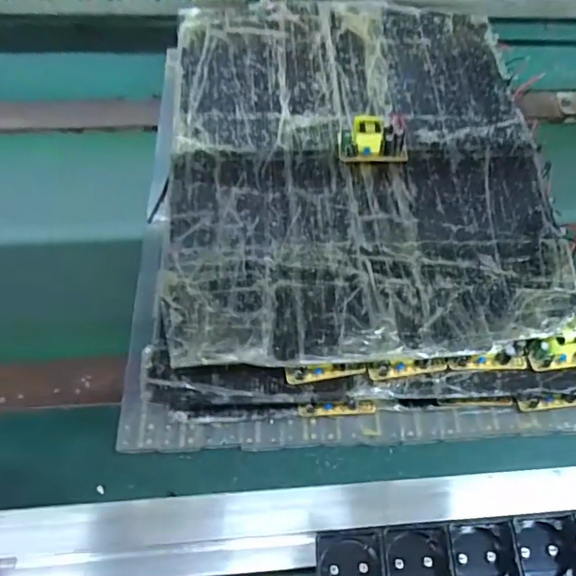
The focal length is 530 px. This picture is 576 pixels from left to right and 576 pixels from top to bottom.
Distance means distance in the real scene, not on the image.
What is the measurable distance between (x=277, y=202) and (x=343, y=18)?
288mm

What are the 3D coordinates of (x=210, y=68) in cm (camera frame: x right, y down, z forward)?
(-7.7, -22.2, 60.0)

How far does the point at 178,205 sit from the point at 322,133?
157 mm

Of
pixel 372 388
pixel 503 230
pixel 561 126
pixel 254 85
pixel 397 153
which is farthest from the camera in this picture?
pixel 561 126

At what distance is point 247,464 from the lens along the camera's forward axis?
1.380 feet

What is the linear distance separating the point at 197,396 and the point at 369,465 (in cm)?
15.0

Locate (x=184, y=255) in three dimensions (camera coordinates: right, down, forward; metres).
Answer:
(-0.084, -0.024, 0.457)

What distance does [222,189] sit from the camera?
1.637ft

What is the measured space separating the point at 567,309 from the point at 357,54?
1.192 ft

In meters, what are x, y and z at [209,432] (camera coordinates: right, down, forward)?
(-0.064, 0.120, 0.431)

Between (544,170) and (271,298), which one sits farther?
(544,170)

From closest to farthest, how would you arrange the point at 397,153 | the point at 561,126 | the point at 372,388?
the point at 372,388 → the point at 397,153 → the point at 561,126

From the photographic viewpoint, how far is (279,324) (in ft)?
1.351

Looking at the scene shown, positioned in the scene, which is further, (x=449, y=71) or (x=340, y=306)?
(x=449, y=71)

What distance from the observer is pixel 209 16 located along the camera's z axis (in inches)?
25.71

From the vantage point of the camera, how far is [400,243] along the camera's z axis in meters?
0.454

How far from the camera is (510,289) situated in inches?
16.64

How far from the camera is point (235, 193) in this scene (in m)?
0.495

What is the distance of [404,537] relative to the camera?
0.324 meters

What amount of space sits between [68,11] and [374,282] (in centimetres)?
53.0

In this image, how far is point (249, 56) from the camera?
0.611 m

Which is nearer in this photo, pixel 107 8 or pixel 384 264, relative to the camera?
pixel 384 264

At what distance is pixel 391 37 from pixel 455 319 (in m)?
0.371
